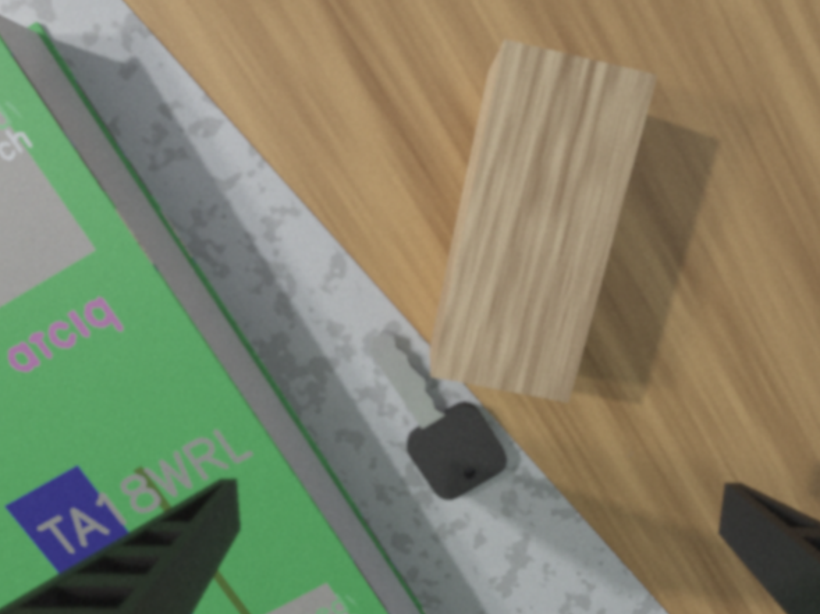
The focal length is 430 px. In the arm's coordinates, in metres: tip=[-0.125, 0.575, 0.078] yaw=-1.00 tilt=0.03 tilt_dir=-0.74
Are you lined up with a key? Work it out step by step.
Key: pixel (440, 429)
Where the gripper would land: (461, 419)
Gap right in the picture ≈ -0.005 m
Gap up in the picture ≈ -0.003 m
Picture right, in the arm's axes = (cos(yaw), sin(yaw)) = (cos(-1.00), sin(-1.00)) = (0.540, -0.841)
Picture up, in the arm's axes = (-sin(yaw), cos(yaw)) = (0.841, 0.540)
Move = gap right × picture right + gap up × picture up = -0.005 × (0.540, -0.841) + (-0.003) × (0.841, 0.540) = (-0.005, 0.003) m
Target = tip + move = (-0.125, 0.575) + (-0.005, 0.003) = (-0.130, 0.578) m
Length of the move = √((-0.005)² + 0.003²) = 0.006 m
Lined up (within 0.02 m)? 0.006 < 0.02, so yes
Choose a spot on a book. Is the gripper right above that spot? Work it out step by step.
Book: pixel (134, 376)
Where the gripper would land: (461, 419)
Gap right in the picture ≈ -0.081 m
Gap up in the picture ≈ 0.020 m
Picture right, in the arm's axes = (cos(yaw), sin(yaw)) = (cos(-1.00), sin(-1.00)) = (0.540, -0.841)
Picture up, in the arm's axes = (-sin(yaw), cos(yaw)) = (0.841, 0.540)
Move = gap right × picture right + gap up × picture up = -0.081 × (0.540, -0.841) + 0.020 × (0.841, 0.540) = (-0.027, 0.079) m
Target = tip + move = (-0.125, 0.575) + (-0.027, 0.079) = (-0.152, 0.654) m
Length of the move = √((-0.027)² + 0.079²) = 0.083 m
Lined up (within 0.02 m)? 0.083 ≥ 0.02, so no
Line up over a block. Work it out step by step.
Block: pixel (536, 219)
Where the gripper would land: (461, 419)
Gap right in the picture ≈ 0.015 m
Gap up in the picture ≈ 0.057 m
Picture right, in the arm's axes = (cos(yaw), sin(yaw)) = (cos(-1.00), sin(-1.00)) = (0.540, -0.841)
Picture up, in the arm's axes = (-sin(yaw), cos(yaw)) = (0.841, 0.540)
Move = gap right × picture right + gap up × picture up = 0.015 × (0.540, -0.841) + 0.057 × (0.841, 0.540) = (0.056, 0.018) m
Target = tip + move = (-0.125, 0.575) + (0.056, 0.018) = (-0.069, 0.593) m
Length of the move = √(0.056² + 0.018²) = 0.059 m
Already lined up (within 0.02 m)? 0.059 ≥ 0.02, so no
